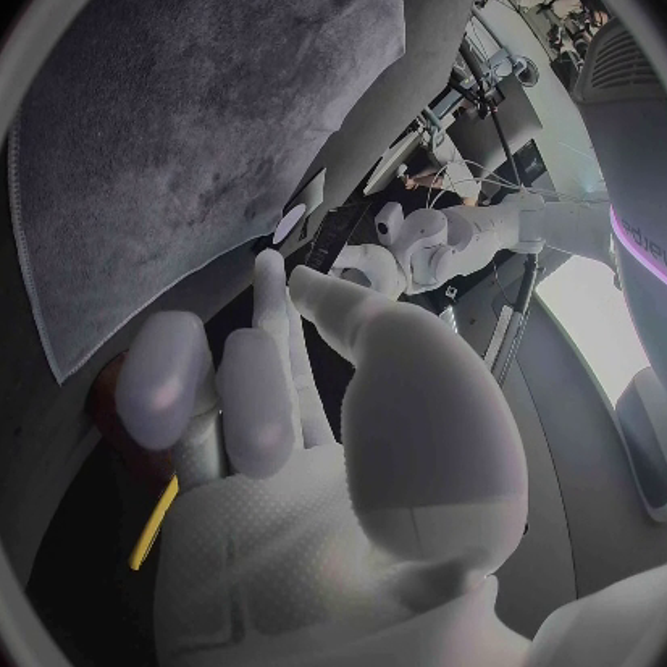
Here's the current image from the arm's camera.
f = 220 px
the surface at [482, 291] z-depth ... 2.59m
distance from the surface at [483, 328] to the surface at [419, 151] ... 1.77m
distance camera to the surface at [171, 170] ... 0.10m
the surface at [504, 262] to the surface at [383, 117] straight line ... 3.29m
depth reading for the surface at [533, 411] ... 1.30m
